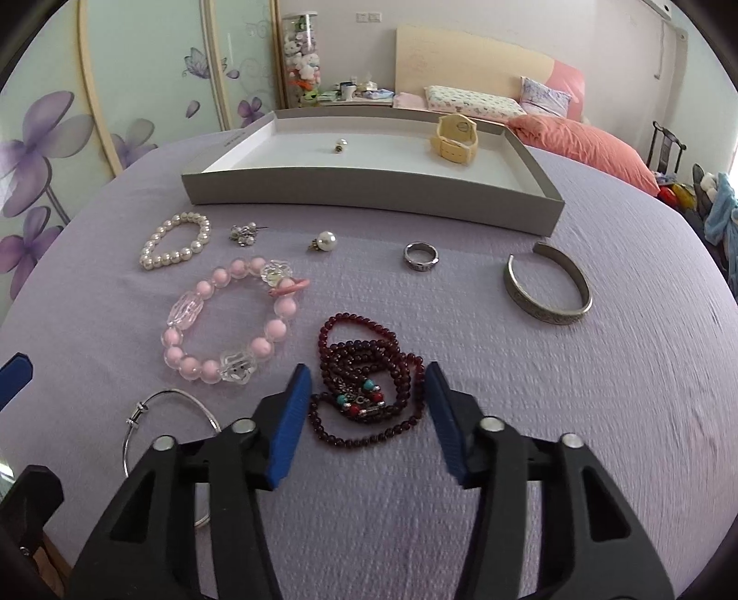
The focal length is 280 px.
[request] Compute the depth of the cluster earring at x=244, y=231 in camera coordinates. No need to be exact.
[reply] 7in.
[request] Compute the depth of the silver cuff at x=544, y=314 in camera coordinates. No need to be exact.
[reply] 6in.
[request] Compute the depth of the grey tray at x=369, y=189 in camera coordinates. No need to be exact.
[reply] 7in.
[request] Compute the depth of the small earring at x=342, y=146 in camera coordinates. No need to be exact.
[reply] 11in.
